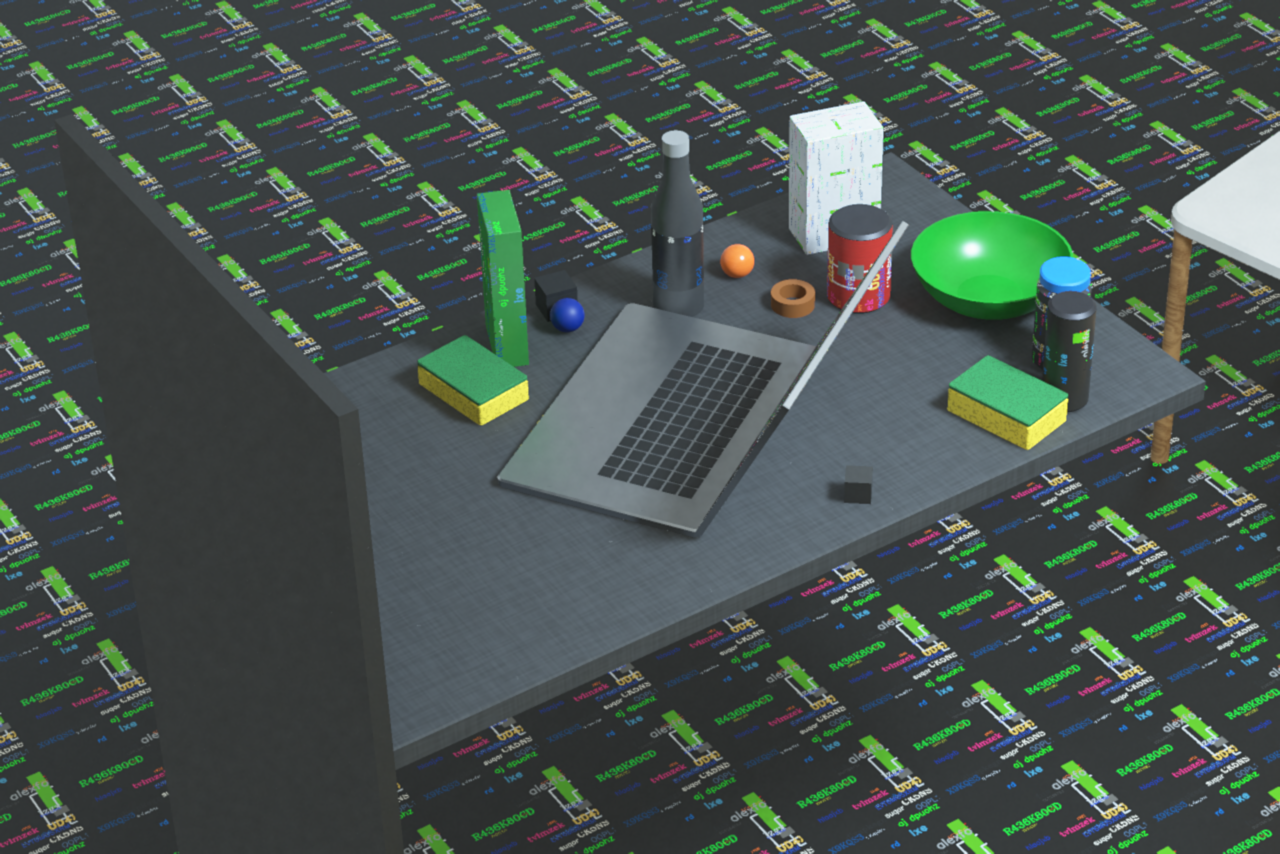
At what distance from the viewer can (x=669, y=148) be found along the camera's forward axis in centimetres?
333.5

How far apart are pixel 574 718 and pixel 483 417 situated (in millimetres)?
994

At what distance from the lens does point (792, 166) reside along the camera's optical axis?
11.605 ft

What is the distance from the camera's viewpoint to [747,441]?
10.678 feet

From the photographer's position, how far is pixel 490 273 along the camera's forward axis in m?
3.312

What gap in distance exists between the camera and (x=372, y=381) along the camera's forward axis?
3378 mm

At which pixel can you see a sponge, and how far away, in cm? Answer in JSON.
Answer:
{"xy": [472, 380], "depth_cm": 331.9}

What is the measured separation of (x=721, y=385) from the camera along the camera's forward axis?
3335 millimetres

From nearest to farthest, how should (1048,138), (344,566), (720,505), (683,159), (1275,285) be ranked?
(344,566) < (720,505) < (683,159) < (1275,285) < (1048,138)

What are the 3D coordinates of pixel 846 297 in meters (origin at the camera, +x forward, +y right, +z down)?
(3.446, 0.240, -0.151)

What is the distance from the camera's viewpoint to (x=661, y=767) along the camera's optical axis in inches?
162.01

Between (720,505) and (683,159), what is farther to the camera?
(683,159)

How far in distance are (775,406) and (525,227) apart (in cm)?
194.2

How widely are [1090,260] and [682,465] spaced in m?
2.006

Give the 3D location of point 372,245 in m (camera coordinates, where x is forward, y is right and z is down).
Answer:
(5.152, -0.465, -0.316)

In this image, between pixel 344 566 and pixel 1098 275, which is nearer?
pixel 344 566

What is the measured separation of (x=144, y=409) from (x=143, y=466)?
0.102m

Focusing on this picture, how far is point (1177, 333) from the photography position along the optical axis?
4469 millimetres

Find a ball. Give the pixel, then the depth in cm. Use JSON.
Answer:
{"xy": [737, 261], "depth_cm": 349.6}
